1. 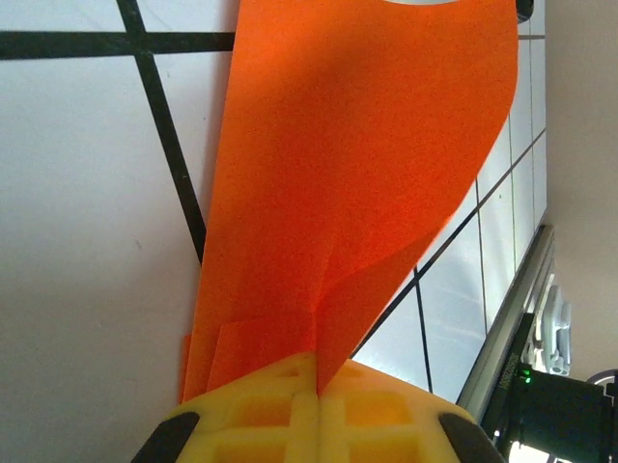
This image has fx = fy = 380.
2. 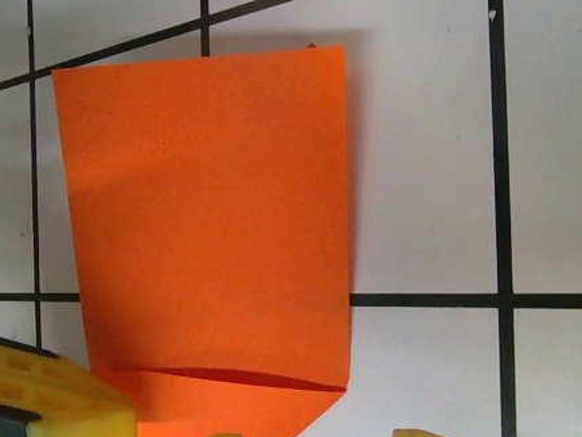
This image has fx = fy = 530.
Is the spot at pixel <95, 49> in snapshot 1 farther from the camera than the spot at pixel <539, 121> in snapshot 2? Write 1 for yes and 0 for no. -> 0
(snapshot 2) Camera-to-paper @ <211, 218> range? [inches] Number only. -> 7.2
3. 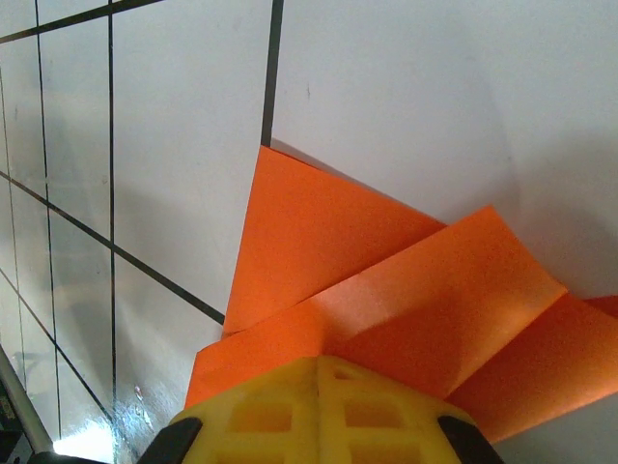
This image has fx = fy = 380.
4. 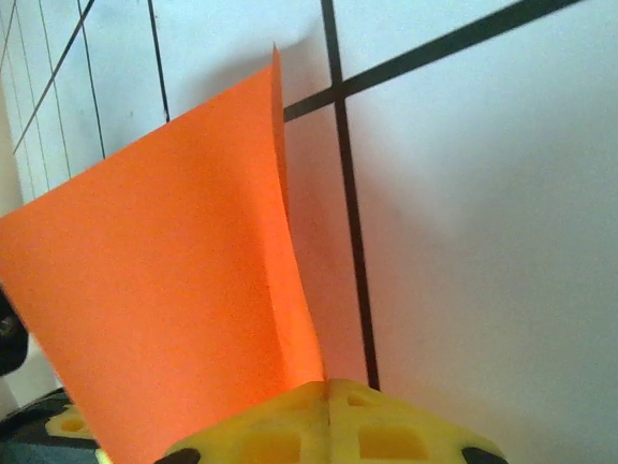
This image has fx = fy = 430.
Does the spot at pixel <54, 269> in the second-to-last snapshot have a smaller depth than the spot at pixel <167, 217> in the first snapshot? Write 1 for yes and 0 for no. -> 0
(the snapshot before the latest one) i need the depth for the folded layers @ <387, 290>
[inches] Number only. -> 3.0
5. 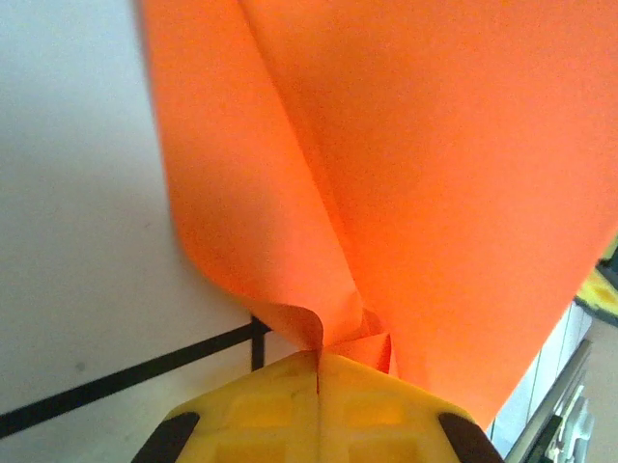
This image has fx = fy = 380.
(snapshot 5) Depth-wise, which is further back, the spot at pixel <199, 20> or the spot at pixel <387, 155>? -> spot at pixel <387, 155>
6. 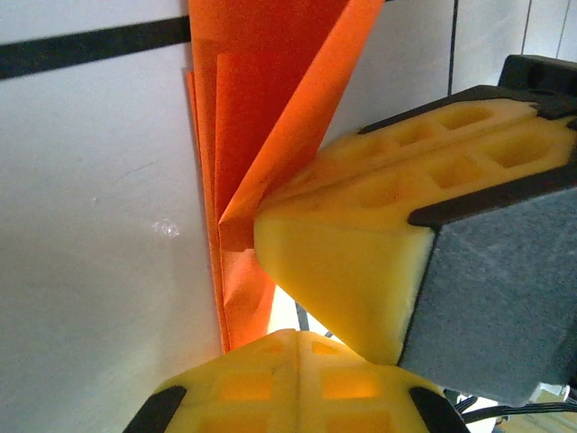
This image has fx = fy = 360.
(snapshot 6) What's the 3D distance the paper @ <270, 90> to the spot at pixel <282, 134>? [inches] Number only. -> 0.4
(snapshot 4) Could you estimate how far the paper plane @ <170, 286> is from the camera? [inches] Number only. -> 4.8
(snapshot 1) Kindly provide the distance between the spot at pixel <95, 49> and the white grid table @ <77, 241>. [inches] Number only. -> 1.3
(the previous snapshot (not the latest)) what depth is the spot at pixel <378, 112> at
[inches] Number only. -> 3.3
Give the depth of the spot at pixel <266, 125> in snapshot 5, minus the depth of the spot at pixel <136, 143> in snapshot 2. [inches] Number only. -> -4.7
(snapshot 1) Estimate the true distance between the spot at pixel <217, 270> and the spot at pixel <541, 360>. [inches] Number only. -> 20.7
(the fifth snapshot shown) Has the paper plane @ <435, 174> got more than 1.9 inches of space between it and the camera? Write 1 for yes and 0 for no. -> 1
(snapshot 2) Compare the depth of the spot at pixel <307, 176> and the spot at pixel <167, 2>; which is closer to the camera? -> spot at pixel <307, 176>
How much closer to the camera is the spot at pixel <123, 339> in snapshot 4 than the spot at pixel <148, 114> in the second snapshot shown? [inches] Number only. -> 2.7
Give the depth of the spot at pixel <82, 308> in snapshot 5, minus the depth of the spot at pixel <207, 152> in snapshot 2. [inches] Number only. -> -4.8
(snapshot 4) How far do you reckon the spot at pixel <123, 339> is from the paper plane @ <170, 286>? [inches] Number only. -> 0.9
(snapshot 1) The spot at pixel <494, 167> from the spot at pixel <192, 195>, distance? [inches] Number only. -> 9.9
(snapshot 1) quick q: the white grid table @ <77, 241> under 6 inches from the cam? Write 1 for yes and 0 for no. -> 1
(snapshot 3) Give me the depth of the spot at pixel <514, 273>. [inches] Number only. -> 2.4
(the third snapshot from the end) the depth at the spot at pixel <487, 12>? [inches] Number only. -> 2.8
